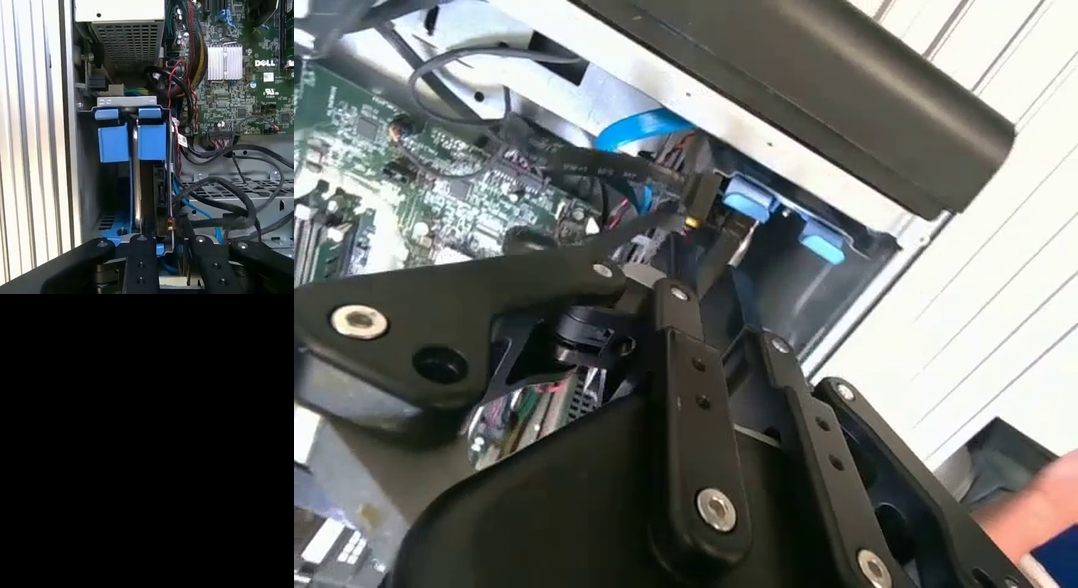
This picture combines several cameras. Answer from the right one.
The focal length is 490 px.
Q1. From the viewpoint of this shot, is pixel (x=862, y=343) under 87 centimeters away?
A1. yes

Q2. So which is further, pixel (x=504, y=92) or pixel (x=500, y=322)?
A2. pixel (x=504, y=92)

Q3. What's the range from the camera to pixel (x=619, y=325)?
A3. Its depth is about 11.4 centimeters.

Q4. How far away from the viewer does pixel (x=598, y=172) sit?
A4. The camera is 12.9 centimeters from pixel (x=598, y=172).

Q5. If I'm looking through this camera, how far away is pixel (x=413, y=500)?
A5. 6.2 centimeters.

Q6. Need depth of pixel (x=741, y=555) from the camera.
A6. 6.3 centimeters, roughly.

